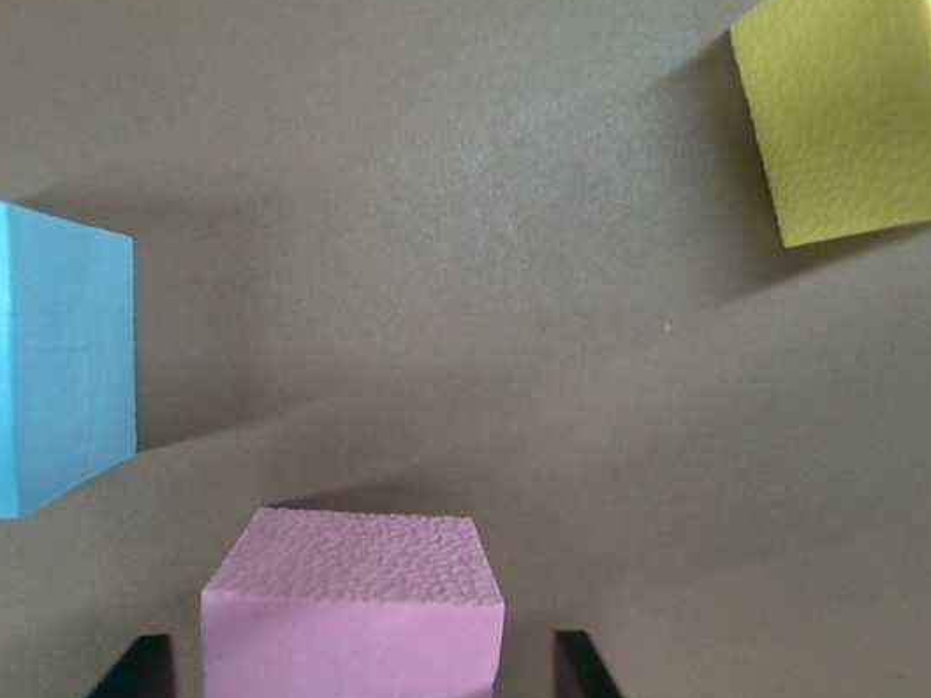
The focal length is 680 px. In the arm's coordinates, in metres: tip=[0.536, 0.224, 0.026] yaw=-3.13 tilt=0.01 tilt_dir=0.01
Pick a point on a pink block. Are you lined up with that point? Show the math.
Pink block: at (352, 626)
Where the gripper would land: (364, 647)
Gap right in the image ≈ 0.000 m
Gap up in the image ≈ 0.018 m
Image right, in the arm's axes = (cos(yaw), sin(yaw)) = (cos(-3.13), sin(-3.13)) = (-1.000, -0.012)
Image up, in the arm's axes = (-sin(yaw), cos(yaw)) = (0.012, -1.000)
Move = gap right · image right + gap up · image up = 0.000 · (-1.000, -0.012) + 0.018 · (0.012, -1.000) = (0.000, -0.018) m
New position = tip + move = (0.536, 0.224) + (0.000, -0.018) = (0.536, 0.206) m
Length of the move = √(0.000² + (-0.018)²) = 0.018 m
Lined up (within 0.02 m)? 0.018 < 0.02, so yes
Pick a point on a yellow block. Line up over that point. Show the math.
Yellow block: at (852, 62)
Where the gripper would land: (364, 647)
Gap right in the image ≈ 0.103 m
Gap up in the image ≈ 0.130 m
Image right, in the arm's axes = (cos(yaw), sin(yaw)) = (cos(-3.13), sin(-3.13)) = (-1.000, -0.012)
Image up, in the arm's axes = (-sin(yaw), cos(yaw)) = (0.012, -1.000)
Move = gap right · image right + gap up · image up = 0.103 · (-1.000, -0.012) + 0.130 · (0.012, -1.000) = (-0.101, -0.131) m
New position = tip + move = (0.536, 0.224) + (-0.101, -0.131) = (0.435, 0.093) m
Length of the move = √((-0.101)² + (-0.131)²) = 0.165 m
Lined up already (within 0.02 m)? 0.165 ≥ 0.02, so no
